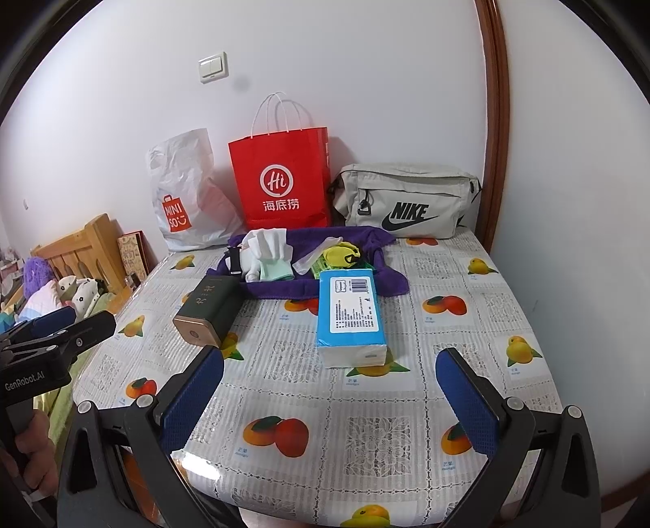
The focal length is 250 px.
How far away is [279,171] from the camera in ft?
1.832

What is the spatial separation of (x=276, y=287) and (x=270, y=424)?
24.5 centimetres

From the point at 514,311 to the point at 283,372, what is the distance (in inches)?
16.97

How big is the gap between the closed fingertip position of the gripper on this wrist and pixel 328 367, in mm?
228

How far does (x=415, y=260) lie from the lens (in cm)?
53.7

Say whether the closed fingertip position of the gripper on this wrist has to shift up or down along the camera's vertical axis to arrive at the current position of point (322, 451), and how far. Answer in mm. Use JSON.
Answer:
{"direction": "down", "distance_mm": 169}

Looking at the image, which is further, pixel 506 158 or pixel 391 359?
pixel 506 158

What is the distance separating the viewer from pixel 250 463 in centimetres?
22.7

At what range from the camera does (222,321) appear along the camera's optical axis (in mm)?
381

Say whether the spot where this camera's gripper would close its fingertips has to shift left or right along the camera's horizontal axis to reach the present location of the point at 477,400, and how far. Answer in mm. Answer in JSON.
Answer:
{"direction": "right", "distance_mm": 51}

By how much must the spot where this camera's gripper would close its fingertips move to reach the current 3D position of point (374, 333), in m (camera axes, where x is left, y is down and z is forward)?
(-0.056, 0.038, 0.187)

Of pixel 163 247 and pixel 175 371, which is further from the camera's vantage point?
pixel 163 247

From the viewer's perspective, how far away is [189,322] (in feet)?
1.132

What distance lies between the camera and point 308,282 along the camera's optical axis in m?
0.444

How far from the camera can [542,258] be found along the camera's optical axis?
44.9cm

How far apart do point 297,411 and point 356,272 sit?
0.773 ft

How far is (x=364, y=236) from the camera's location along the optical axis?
0.569 meters

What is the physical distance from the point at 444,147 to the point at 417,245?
320 millimetres

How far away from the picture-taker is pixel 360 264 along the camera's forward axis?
48.6 centimetres

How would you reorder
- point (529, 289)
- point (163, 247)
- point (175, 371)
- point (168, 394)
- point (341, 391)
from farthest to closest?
point (163, 247)
point (529, 289)
point (175, 371)
point (341, 391)
point (168, 394)

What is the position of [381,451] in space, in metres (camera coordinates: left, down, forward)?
(-0.060, 0.205, 0.238)

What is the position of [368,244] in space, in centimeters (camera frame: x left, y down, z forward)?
(-8.5, -7.3, 55.9)

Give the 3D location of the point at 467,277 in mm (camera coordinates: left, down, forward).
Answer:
(-291, 2, 474)

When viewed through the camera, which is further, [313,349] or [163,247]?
[163,247]

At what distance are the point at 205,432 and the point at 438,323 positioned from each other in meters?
0.393

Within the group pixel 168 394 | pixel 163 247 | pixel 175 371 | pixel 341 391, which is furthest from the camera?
pixel 163 247

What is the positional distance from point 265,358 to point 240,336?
6.9cm
